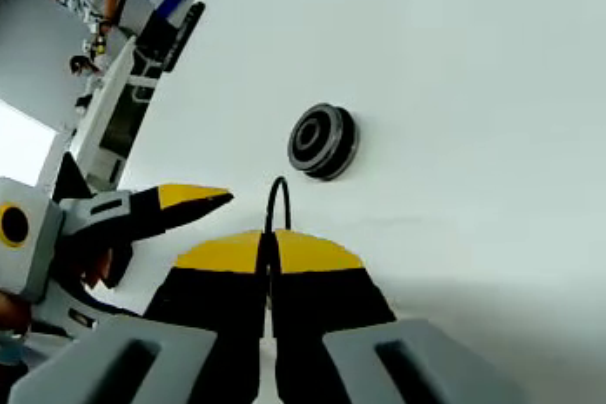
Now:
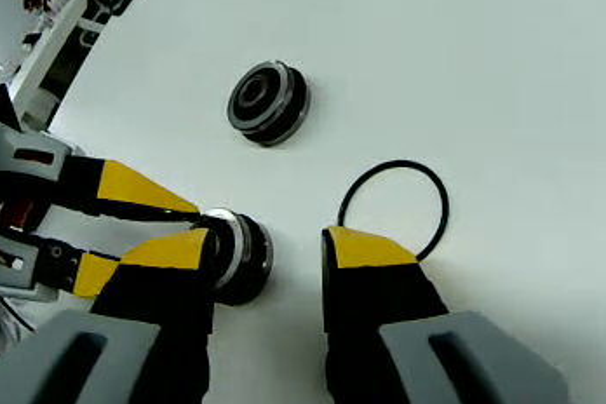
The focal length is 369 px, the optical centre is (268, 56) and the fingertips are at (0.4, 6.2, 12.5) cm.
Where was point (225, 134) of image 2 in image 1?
[288, 174]
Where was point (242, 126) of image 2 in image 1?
[303, 166]
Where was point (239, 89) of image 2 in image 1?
[296, 133]
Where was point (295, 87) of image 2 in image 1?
[344, 125]
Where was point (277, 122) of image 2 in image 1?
[333, 158]
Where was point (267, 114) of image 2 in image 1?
[323, 152]
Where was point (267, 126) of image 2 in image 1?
[324, 163]
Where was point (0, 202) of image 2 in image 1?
[83, 271]
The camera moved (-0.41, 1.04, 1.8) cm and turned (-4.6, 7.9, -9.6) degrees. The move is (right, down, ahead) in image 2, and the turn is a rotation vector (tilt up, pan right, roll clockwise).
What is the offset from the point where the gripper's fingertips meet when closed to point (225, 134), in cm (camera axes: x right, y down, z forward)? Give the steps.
Same point in image 1: (288, 174)
Lens distortion: small
Corrected for the turn = (288, 174) rotated by (4.6, -7.9, 9.6) degrees = (220, 140)
Shift in y = 140 - 134 = 6 px, too small to triangulate
Estimated depth ≈ 21.3 cm
Right of the camera = (x - centre x) * depth / focal length = (225 - 268) * 21.3 / 369 = -2.5 cm
Down from the camera = (y - centre y) * depth / focal length = (134 - 56) * 21.3 / 369 = 4.5 cm
Offset = (right, down, depth) - fingertips = (-2.5, 4.5, 21.3) - (0.4, 6.2, 12.5) = (-2.9, -1.7, 8.8) cm
Between the fingers? no
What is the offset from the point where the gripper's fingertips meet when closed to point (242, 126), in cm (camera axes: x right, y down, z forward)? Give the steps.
Same point in image 1: (303, 166)
Lens distortion: small
Corrected for the turn = (303, 166) rotated by (4.6, -7.9, 9.6) degrees = (236, 134)
Shift in y = 134 - 126 = 8 px, too small to triangulate
Estimated depth ≈ 17.8 cm
Right of the camera = (x - centre x) * depth / focal length = (242 - 268) * 17.8 / 369 = -1.3 cm
Down from the camera = (y - centre y) * depth / focal length = (126 - 56) * 17.8 / 369 = 3.4 cm
Offset = (right, down, depth) - fingertips = (-1.3, 3.4, 17.8) - (0.4, 6.2, 12.5) = (-1.7, -2.8, 5.3) cm
Between the fingers? no
